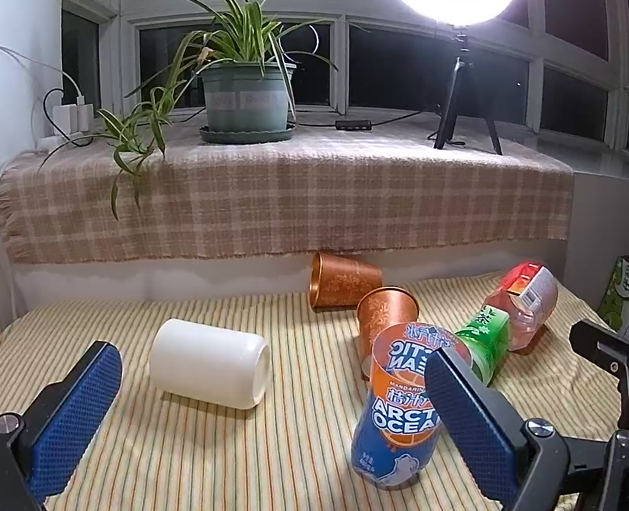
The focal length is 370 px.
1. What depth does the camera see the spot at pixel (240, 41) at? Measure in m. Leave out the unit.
0.464
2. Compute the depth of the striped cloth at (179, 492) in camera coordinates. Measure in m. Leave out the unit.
0.232
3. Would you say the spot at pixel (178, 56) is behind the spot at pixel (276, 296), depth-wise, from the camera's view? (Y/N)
N
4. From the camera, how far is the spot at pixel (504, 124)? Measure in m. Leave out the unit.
1.280
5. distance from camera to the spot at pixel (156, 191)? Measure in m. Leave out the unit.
0.416
